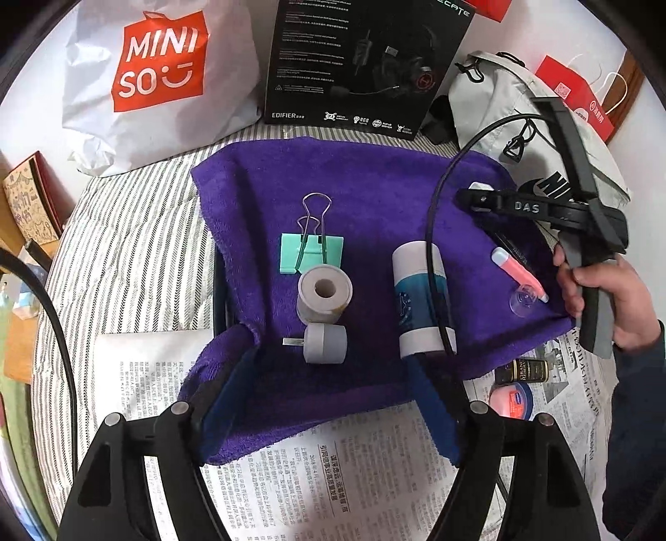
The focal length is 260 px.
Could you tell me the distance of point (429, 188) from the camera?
9.73 inches

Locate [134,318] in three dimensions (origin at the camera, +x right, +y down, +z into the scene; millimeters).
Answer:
(-137, 21, 141)

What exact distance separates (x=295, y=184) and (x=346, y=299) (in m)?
0.123

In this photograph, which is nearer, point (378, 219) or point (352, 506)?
point (352, 506)

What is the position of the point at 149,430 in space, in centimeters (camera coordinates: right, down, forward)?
(-6.1, 4.8, 6.0)

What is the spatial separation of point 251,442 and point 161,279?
12.9 cm

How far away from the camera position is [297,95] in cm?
23.4

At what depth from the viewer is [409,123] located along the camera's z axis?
28.5cm

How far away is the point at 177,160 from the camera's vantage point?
216 mm

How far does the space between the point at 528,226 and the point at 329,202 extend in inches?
9.51

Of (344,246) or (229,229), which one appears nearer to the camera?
(229,229)

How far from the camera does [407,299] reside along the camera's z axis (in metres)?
0.151

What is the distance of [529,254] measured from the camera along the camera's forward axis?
23.4cm

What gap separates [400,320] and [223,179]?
0.511 feet

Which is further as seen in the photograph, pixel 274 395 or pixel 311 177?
pixel 311 177

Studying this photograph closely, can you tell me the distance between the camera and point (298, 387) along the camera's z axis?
0.141 meters

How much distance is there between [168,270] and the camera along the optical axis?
16.2 cm

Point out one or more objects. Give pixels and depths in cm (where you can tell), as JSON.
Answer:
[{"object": "pink-and-white stick", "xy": [520, 273], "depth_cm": 20.7}, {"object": "teal binder clip", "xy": [311, 252], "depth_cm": 16.7}, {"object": "black cable", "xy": [429, 234]}, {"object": "grey plug adapter", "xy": [325, 343], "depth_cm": 13.3}, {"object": "white-and-blue tube", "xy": [422, 298], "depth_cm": 14.6}]
